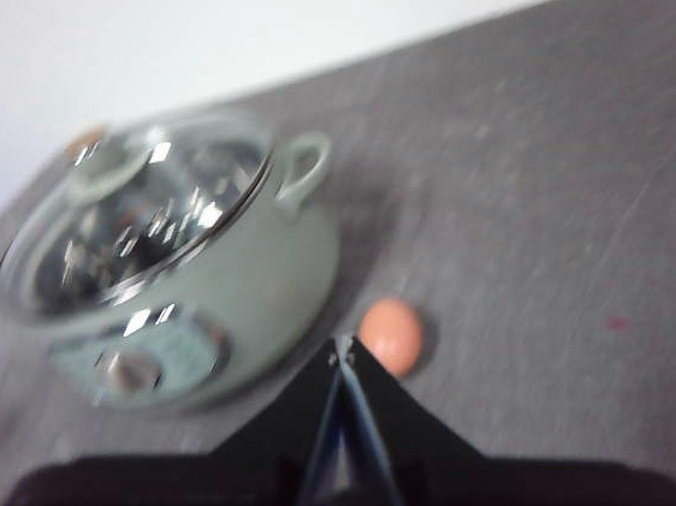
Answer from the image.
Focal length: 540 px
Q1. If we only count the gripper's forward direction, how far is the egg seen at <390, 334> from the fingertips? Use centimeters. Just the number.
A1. 19.8

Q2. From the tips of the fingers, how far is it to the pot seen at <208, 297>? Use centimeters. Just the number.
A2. 22.7

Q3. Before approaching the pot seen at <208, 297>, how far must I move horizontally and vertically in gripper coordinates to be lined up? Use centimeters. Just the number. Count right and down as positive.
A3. [-8.4, 8.2]

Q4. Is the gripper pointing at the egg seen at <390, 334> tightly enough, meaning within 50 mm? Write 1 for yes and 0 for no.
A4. 0

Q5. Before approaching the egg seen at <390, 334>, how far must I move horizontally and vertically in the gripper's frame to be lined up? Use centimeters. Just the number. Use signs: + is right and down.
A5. [3.2, 11.1]

